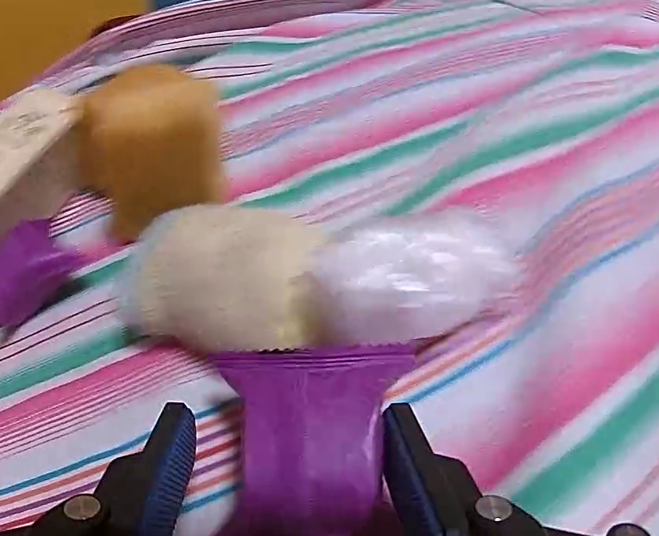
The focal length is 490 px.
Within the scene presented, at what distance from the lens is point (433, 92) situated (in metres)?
0.296

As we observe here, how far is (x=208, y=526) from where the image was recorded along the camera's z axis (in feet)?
0.425

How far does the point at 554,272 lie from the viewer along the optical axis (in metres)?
0.179

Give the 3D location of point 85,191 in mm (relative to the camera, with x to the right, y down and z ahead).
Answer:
(-151, -49, 273)

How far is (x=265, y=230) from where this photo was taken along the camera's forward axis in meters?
0.161

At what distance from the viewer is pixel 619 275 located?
173mm

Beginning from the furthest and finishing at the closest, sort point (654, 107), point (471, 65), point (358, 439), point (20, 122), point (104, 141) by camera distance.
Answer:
point (471, 65) > point (654, 107) > point (20, 122) > point (104, 141) > point (358, 439)

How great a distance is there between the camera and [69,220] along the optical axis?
257 mm

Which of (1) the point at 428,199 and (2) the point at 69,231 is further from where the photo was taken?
(2) the point at 69,231

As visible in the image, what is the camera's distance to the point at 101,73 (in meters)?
0.360

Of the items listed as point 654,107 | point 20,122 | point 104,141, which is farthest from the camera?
point 654,107

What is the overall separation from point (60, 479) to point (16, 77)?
0.880 meters

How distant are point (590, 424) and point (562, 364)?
2.4cm

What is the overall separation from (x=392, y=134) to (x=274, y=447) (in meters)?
0.203

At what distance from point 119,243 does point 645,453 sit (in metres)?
0.250

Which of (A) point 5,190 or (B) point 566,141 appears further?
(B) point 566,141

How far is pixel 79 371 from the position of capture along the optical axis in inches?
7.05

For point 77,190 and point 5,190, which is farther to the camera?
point 77,190

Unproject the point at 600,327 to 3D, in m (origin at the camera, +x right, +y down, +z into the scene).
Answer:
(0.100, 0.021, 0.158)

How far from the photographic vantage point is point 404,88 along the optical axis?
30.4 centimetres

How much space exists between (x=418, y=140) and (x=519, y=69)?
120 mm

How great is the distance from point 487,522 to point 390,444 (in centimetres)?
3.6

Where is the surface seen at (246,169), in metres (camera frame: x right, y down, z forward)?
(-0.045, -0.055, 0.264)
